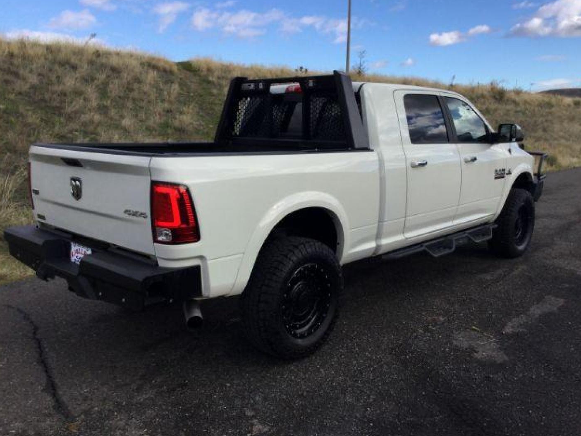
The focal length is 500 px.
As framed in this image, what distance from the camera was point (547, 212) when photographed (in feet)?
28.1

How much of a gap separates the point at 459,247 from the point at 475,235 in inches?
50.4

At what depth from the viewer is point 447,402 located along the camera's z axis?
2.86m

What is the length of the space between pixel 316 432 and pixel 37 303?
2.88 m

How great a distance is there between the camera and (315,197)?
3.31 metres

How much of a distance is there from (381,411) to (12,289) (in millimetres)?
3617

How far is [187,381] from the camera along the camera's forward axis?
3101 mm

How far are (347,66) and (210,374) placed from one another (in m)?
19.9

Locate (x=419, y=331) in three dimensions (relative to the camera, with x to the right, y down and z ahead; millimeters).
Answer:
(988, 863, 3826)

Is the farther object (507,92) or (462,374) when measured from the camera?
(507,92)

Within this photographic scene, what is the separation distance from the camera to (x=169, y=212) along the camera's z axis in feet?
8.66

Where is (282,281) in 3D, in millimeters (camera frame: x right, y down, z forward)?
(-48, 389, 3078)

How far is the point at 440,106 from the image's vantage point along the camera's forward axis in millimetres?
4666

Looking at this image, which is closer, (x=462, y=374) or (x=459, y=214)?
(x=462, y=374)

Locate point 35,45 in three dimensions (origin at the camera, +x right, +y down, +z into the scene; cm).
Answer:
(-831, -563, 1640)

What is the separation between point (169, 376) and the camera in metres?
3.17

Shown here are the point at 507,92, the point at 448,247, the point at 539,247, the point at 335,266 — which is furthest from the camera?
the point at 507,92

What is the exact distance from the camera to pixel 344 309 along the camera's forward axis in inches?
169

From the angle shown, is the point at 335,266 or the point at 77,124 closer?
the point at 335,266

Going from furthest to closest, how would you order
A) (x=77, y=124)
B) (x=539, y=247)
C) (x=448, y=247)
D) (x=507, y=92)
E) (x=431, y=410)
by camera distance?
(x=507, y=92), (x=77, y=124), (x=539, y=247), (x=448, y=247), (x=431, y=410)

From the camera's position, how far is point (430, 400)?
2.89 meters

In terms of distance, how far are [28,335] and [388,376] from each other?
261cm

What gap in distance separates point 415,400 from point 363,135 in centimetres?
193
